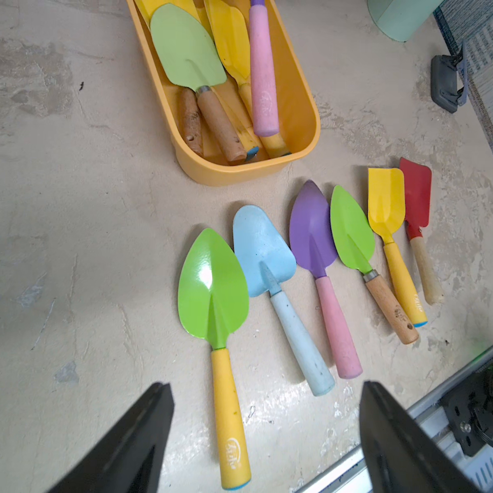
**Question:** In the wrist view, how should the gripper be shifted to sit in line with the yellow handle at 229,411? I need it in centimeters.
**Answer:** 3.4 cm to the left; 15.1 cm down

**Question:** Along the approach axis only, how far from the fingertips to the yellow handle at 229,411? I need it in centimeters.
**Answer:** 9.3 cm

